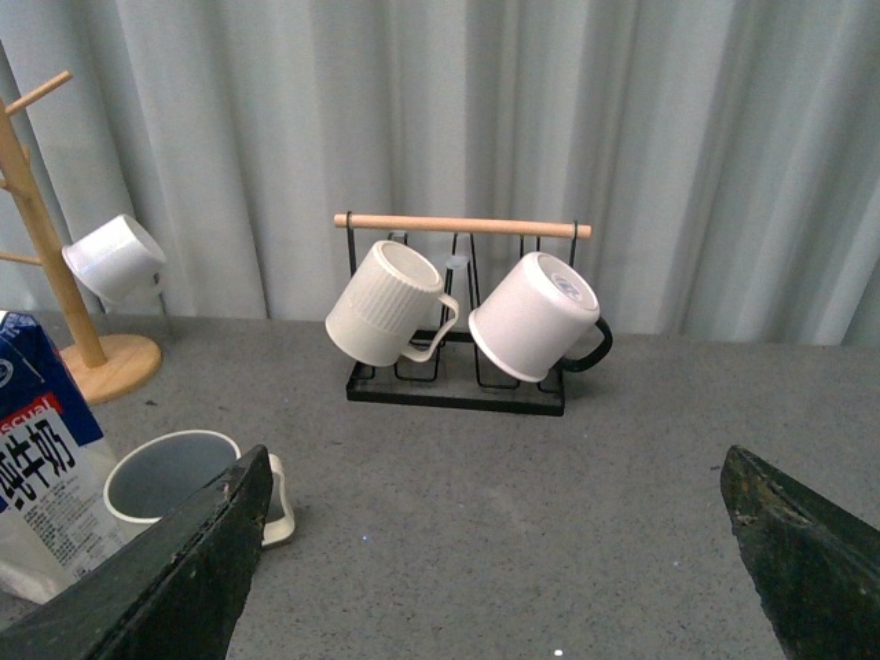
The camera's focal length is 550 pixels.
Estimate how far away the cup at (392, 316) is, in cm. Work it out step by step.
True size ≈ 11.6 cm
Edge pixels: (362, 362), (429, 261)
Apparent size = sqrt((429 - 362)^2 + (362 - 261)^2) = 121 px
Distance from the camera = focal length * true size / apparent size = 550 * 11.6 / 121 = 52.7 cm
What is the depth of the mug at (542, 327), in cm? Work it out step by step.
True size ≈ 10.9 cm
Edge pixels: (501, 369), (586, 284)
Apparent size = sqrt((586 - 501)^2 + (369 - 284)^2) = 120 px
Distance from the camera = focal length * true size / apparent size = 550 * 10.9 / 120 = 50.0 cm
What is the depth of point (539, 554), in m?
0.409
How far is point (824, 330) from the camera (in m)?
0.674
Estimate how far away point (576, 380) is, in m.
0.607
